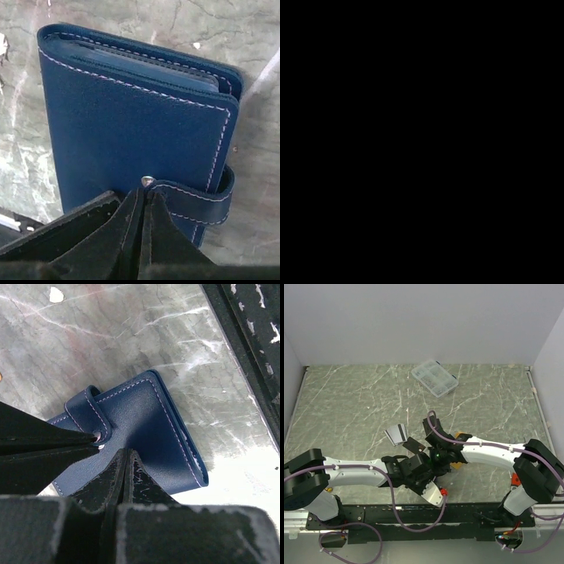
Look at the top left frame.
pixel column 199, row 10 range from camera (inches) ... 4.6
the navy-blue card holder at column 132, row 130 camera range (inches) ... 5.2
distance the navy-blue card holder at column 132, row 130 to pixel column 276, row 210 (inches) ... 2.9
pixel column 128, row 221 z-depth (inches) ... 4.2
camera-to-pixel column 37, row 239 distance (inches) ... 5.7
